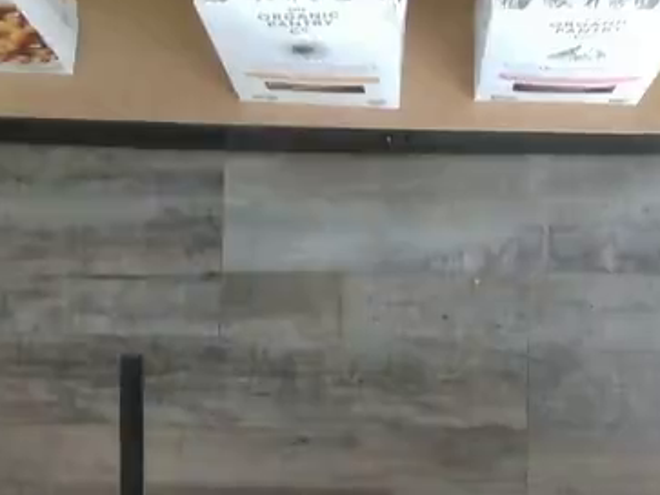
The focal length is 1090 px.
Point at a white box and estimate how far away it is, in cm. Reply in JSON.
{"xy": [299, 22], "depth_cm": 66.2}
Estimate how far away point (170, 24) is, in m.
0.822
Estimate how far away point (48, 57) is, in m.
0.784
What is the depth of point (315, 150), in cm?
88.3
